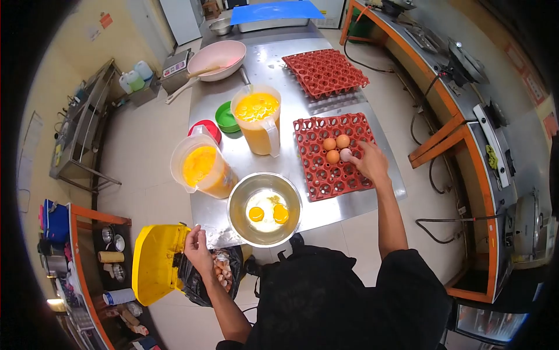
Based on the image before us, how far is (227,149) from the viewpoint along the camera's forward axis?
0.639m

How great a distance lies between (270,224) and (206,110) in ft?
1.836

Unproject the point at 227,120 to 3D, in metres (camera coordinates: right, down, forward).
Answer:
(-0.260, -0.218, 0.660)

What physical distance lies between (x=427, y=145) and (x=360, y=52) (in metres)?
1.742

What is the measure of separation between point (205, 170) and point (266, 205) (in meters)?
0.225

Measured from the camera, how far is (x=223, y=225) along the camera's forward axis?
55.3cm

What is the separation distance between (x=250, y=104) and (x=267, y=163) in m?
0.221

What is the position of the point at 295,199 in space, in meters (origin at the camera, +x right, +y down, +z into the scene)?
(0.009, 0.076, 0.552)

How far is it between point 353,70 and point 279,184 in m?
0.611

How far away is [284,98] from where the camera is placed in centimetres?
71.5

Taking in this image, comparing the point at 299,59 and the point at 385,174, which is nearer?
the point at 385,174

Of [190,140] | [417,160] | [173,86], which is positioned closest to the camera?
[190,140]

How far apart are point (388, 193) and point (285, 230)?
0.330 metres

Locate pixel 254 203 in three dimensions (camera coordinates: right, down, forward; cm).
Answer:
(-12.2, 9.1, 56.5)

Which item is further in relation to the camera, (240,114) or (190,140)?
(240,114)

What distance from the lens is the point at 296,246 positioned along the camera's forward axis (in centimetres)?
126.2

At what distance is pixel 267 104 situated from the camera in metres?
0.466

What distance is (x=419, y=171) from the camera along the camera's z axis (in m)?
1.566

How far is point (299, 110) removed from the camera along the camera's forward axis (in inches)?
27.57

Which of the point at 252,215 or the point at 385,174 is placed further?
the point at 252,215

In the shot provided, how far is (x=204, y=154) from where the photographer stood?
0.441 metres

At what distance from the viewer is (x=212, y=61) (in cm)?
72.2

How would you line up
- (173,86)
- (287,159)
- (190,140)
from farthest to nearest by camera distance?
(173,86)
(287,159)
(190,140)
